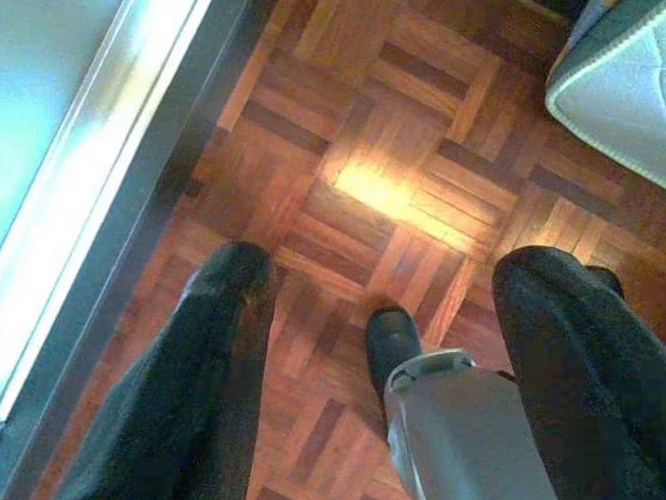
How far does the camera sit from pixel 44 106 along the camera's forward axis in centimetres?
45.6

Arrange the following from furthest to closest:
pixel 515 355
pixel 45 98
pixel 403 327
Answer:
pixel 403 327 → pixel 45 98 → pixel 515 355

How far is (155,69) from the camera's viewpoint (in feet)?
1.672

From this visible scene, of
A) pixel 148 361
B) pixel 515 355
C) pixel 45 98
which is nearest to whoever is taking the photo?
pixel 148 361

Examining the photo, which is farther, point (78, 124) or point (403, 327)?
point (403, 327)

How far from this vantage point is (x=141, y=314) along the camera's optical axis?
0.665 metres

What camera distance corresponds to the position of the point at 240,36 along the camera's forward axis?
581 mm

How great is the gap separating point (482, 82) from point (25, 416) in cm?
65.8

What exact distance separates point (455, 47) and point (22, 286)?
1.851 ft

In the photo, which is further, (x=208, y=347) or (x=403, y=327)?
(x=403, y=327)

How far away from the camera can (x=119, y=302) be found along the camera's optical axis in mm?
632

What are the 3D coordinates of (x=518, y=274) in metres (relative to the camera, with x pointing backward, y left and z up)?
(-0.091, -0.034, -0.005)

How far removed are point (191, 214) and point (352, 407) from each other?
1.086ft

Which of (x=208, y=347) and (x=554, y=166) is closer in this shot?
(x=208, y=347)

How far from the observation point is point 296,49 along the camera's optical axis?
2.089ft

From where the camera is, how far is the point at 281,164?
649 millimetres

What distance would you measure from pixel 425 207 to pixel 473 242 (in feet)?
0.256

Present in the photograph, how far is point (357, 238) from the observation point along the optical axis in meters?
0.652

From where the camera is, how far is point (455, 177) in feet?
2.104

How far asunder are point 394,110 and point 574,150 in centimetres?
24.0

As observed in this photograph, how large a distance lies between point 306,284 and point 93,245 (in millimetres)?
257

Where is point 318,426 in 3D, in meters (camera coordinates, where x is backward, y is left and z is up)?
(-0.667, 0.019, -0.234)

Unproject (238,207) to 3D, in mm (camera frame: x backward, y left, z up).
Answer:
(-654, 122, 56)
